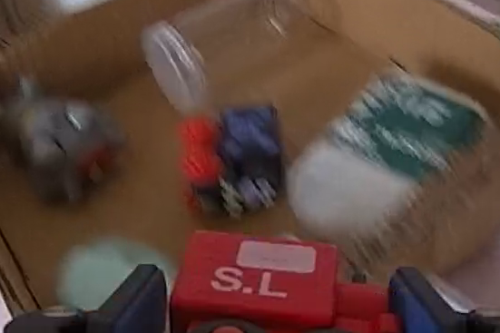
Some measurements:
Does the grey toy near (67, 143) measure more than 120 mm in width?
Nope.

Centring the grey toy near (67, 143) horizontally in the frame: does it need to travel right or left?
right

